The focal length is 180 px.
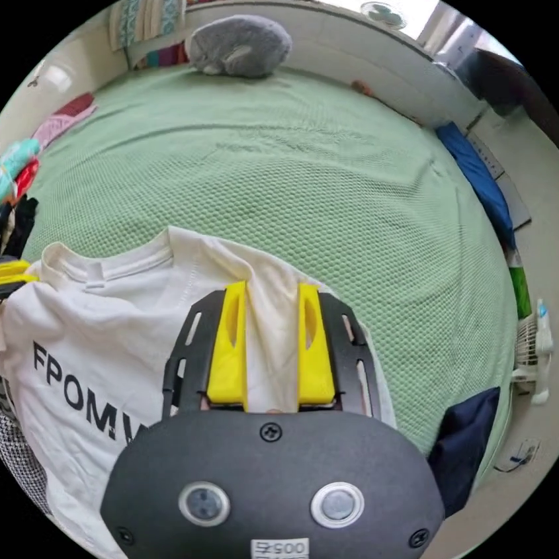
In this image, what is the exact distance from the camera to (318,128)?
315 millimetres

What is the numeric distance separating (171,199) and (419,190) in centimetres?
43.9

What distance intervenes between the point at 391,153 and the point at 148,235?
49.9 cm

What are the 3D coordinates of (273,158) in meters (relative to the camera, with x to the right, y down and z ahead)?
(-0.008, -0.175, 0.237)

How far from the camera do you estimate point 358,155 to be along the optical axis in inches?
11.56

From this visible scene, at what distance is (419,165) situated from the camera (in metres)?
0.343

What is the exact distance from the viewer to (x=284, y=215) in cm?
20.2

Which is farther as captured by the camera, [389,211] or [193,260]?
[389,211]

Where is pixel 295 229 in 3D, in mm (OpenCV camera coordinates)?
(17, -54, 196)

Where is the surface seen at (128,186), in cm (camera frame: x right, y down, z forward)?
(-21.1, -13.5, 19.1)

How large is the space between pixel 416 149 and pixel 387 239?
0.468 m

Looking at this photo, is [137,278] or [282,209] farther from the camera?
[282,209]

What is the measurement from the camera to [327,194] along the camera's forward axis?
0.225 m

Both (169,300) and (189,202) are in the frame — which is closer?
(169,300)

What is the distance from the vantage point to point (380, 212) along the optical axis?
0.233 m

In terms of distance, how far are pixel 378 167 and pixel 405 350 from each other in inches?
12.35

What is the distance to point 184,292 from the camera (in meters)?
0.152

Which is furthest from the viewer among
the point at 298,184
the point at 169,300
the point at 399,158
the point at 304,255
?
the point at 399,158

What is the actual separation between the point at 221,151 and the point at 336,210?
7.52 inches

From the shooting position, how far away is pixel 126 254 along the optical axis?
15.6 cm

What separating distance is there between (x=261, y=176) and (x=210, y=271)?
144 millimetres

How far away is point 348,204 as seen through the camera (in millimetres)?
226

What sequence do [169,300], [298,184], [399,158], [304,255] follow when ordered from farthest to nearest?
[399,158] → [298,184] → [304,255] → [169,300]
